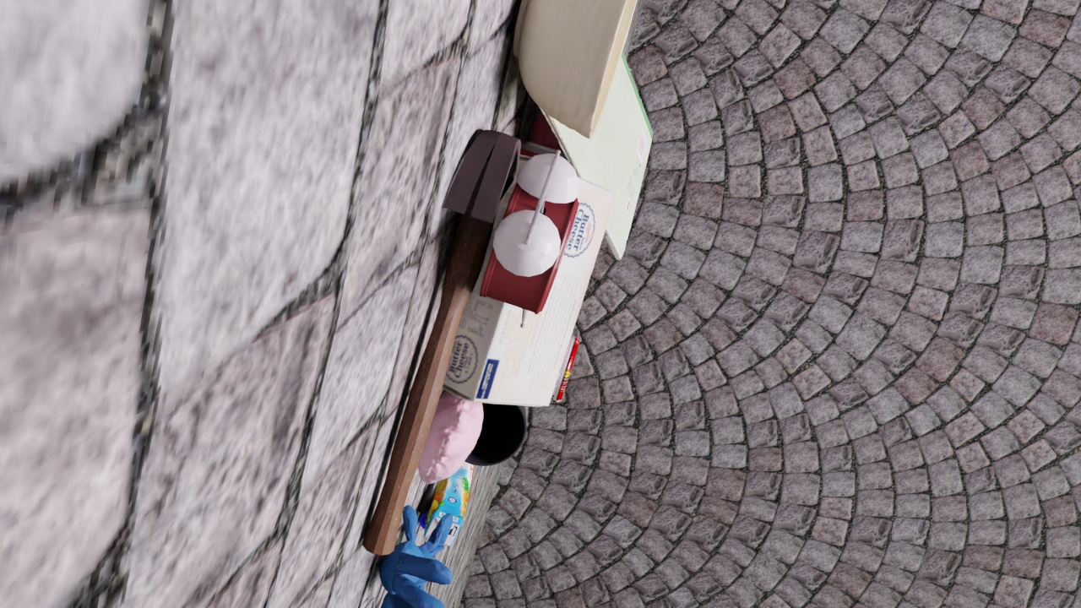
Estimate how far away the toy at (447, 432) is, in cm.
68.2
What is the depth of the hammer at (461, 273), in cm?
56.9
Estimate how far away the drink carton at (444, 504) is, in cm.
89.8
